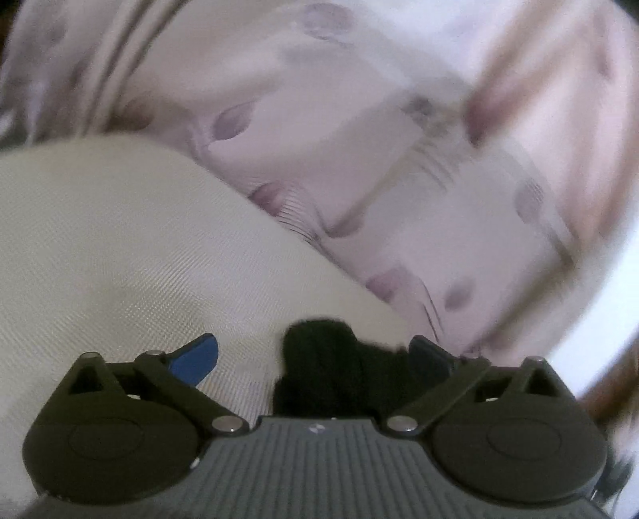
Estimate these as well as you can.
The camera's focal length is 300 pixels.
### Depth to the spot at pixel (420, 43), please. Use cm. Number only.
35.4

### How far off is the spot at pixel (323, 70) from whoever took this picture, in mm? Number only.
390

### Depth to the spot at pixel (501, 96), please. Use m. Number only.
0.322

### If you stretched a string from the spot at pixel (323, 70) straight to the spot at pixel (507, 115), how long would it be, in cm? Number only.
29.8

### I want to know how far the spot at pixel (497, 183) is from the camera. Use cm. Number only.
43.4

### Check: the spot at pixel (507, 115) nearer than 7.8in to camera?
no

